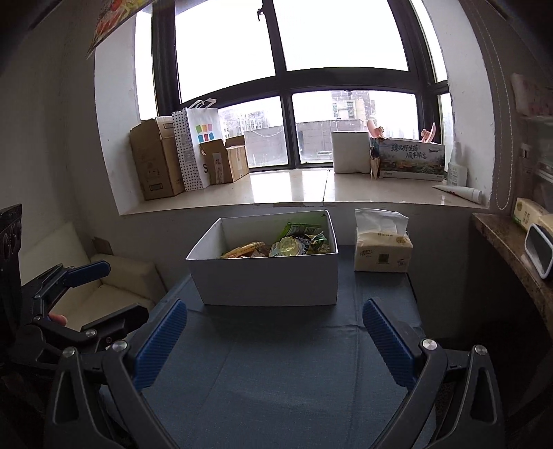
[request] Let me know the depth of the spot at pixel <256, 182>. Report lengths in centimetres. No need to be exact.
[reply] The spot at pixel <256, 182> sits 88cm from the camera.
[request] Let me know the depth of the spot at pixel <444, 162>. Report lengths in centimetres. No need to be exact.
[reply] The spot at pixel <444, 162> sits 61cm from the camera.
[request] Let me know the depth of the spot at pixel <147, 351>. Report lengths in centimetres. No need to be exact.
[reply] The spot at pixel <147, 351> sits 7cm from the camera.
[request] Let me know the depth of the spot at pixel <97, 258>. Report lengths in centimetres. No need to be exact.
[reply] The spot at pixel <97, 258> sits 100cm from the camera.
